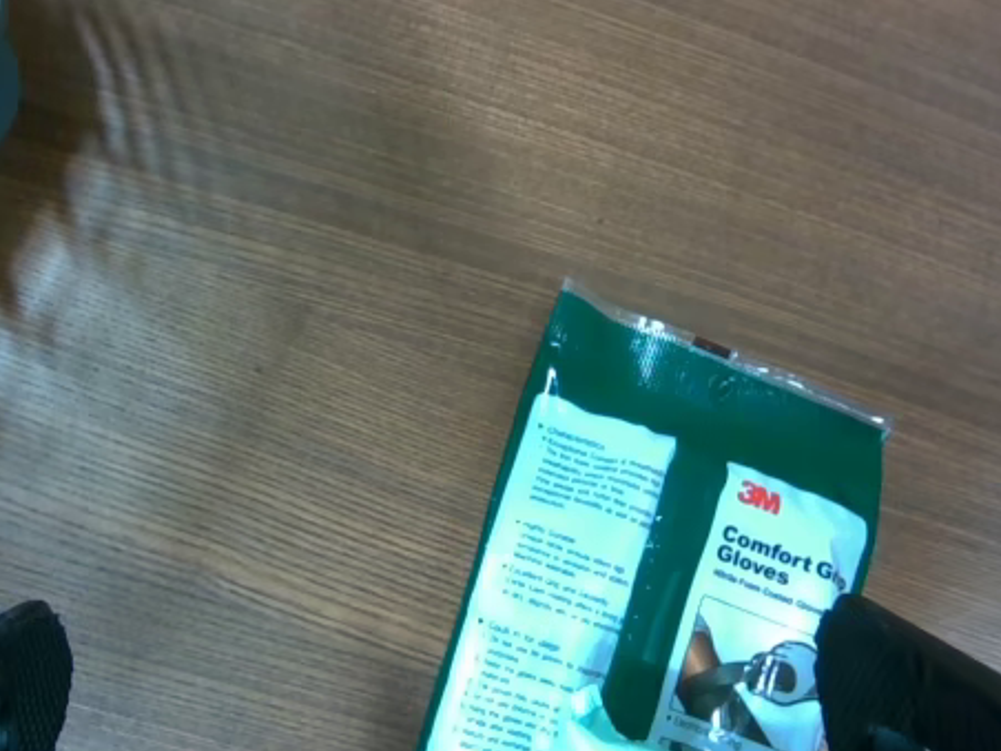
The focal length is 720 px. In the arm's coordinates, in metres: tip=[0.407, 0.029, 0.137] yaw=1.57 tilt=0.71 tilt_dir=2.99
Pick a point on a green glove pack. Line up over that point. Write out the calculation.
Green glove pack: pixel (680, 526)
Going straight down, the gripper lands at: (385, 594)
Error right in the image: about 0.097 m
Error up in the image: about 0.022 m
Image right, in the arm's axes = (cos(yaw), sin(yaw)) = (cos(1.57), sin(1.57)) = (0.001, 1.000)
Image up, in the arm's axes = (-sin(yaw), cos(yaw)) = (-1.000, 0.001)
Move = error right * image right + error up * image up = 0.097 * (0.001, 1.000) + 0.022 * (-1.000, 0.001) = (-0.022, 0.097) m
Goal = tip + move = (0.407, 0.029) + (-0.022, 0.097) = (0.385, 0.126) m
Length of the move = sqrt((-0.022)^2 + 0.097^2) = 0.099 m
Lined up before moving (within 0.02 m)? 0.099 >= 0.02, so no
